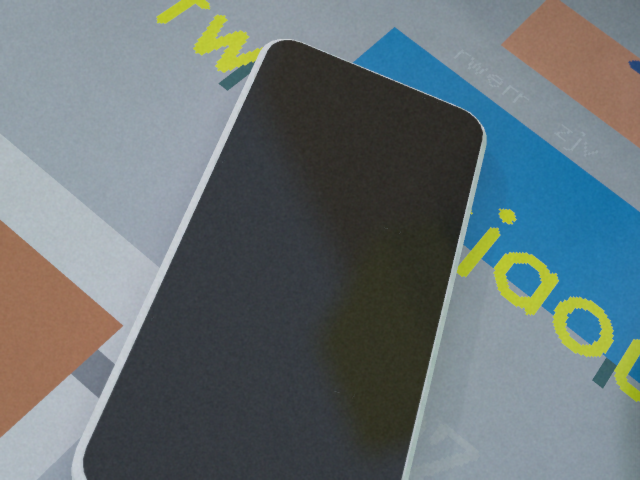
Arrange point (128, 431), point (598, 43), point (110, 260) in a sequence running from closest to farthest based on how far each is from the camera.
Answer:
1. point (128, 431)
2. point (110, 260)
3. point (598, 43)

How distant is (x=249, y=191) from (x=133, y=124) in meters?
0.040

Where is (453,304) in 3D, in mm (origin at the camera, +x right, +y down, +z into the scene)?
(36, 18, 260)

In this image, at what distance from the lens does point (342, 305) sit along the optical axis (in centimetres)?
24.1

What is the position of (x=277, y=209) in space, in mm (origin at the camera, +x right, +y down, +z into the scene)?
(-11, -8, 251)

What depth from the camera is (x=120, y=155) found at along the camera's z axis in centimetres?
25.7

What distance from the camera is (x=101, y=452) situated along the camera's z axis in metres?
0.205

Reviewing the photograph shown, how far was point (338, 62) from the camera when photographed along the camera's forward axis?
0.936 ft

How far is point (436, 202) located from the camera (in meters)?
0.267

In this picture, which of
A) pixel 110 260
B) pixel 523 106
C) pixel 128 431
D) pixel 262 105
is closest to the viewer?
pixel 128 431

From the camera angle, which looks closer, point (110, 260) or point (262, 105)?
point (110, 260)

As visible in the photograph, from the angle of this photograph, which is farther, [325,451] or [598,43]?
[598,43]

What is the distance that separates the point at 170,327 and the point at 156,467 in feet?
0.112

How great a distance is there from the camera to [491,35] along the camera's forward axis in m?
0.323

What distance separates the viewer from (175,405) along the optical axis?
215 mm

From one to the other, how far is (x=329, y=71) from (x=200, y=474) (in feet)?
0.422

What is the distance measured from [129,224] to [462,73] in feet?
0.409

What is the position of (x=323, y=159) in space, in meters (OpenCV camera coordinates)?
(0.001, -0.022, 0.264)

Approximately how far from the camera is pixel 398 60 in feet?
0.999

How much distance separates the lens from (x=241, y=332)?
22.9cm

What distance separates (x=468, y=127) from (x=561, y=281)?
0.053m

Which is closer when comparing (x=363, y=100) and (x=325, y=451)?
(x=325, y=451)

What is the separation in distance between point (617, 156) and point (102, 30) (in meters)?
0.166
